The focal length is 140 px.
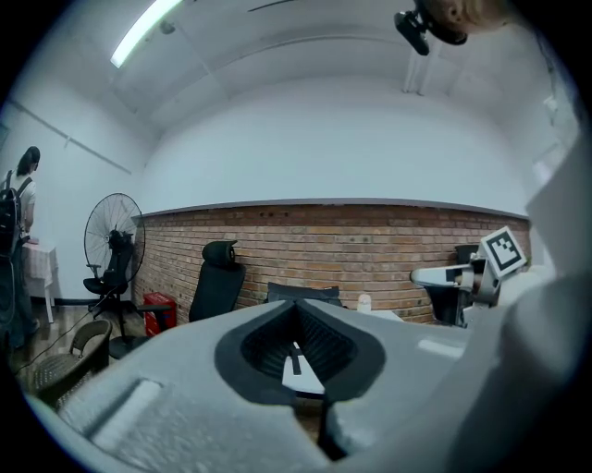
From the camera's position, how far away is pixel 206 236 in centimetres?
110.0

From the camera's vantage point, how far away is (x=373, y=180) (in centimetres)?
75.1

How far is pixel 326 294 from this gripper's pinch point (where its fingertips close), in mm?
484

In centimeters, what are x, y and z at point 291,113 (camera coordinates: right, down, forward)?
(-3.5, -105.8, 99.0)

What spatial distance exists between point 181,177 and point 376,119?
1.862 metres

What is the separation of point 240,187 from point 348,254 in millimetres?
870

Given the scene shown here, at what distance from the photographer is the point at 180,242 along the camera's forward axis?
1165 millimetres

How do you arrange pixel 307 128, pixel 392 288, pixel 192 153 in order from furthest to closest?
pixel 192 153 > pixel 307 128 > pixel 392 288

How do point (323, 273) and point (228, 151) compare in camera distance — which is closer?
point (323, 273)

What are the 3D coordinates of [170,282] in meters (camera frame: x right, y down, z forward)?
(-1.298, 0.499, 1.119)

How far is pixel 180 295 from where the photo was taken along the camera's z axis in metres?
1.065

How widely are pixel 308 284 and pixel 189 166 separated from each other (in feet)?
5.214

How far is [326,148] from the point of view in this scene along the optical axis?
0.853m

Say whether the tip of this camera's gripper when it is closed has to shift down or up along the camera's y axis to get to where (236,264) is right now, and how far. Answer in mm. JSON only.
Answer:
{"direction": "down", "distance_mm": 126}

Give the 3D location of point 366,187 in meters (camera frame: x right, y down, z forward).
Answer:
(0.421, -0.282, 0.755)

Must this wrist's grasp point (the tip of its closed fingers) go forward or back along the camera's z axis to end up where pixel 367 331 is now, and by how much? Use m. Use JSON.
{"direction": "back", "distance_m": 0.054}

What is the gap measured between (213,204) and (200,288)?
0.637 metres

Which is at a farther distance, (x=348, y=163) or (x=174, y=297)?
(x=174, y=297)

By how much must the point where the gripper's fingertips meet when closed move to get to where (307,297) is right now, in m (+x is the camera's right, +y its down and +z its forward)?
(0.039, 0.199, 0.421)

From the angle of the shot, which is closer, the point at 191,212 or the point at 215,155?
the point at 215,155

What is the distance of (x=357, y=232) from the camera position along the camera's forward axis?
0.858 m

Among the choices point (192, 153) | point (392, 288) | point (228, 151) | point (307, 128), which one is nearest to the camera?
point (392, 288)

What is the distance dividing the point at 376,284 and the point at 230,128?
5.949 ft

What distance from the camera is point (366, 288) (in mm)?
779

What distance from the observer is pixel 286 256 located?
923 mm

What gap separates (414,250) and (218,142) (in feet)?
6.115

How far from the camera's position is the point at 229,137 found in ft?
3.579
